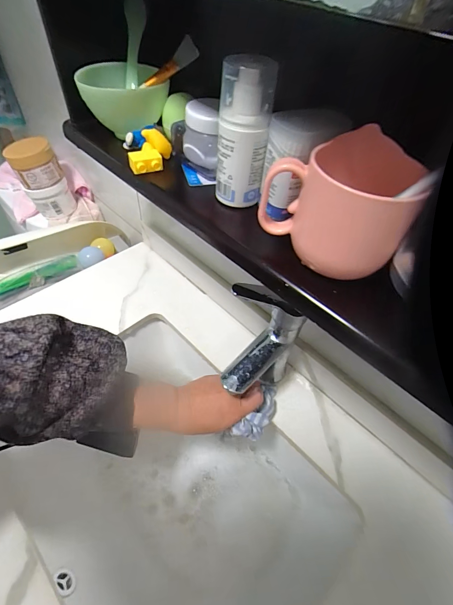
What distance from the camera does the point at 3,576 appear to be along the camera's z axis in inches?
13.15

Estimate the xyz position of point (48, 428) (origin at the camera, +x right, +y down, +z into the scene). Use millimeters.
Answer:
(-181, 127, 316)

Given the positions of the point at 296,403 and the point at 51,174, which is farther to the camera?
the point at 51,174

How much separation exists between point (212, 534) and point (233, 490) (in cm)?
6.4

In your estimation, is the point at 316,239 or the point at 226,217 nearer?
the point at 316,239

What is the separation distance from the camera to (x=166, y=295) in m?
0.596

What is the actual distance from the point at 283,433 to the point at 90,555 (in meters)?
0.312

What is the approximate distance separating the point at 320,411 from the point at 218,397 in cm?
17.2

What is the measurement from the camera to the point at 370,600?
1.201 ft

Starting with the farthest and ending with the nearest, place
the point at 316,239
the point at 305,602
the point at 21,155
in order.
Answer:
the point at 21,155, the point at 305,602, the point at 316,239

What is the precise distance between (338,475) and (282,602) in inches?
6.42

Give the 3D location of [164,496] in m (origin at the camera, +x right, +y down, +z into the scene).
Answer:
(-0.097, 0.300, 0.481)

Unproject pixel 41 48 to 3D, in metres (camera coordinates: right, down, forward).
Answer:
(-0.411, -0.563, 0.690)

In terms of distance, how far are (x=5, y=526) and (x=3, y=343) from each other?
0.223 meters

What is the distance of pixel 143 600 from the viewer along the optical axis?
395 mm

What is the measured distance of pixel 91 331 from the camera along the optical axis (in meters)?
0.375

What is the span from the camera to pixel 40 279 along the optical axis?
605 millimetres

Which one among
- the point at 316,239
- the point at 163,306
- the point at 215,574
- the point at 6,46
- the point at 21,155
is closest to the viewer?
the point at 316,239

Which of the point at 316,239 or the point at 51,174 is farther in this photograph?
the point at 51,174

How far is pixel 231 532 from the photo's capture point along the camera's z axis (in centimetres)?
45.3

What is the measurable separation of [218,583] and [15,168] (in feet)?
2.706

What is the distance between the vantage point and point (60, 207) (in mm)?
745

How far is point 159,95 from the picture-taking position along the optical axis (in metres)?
0.342
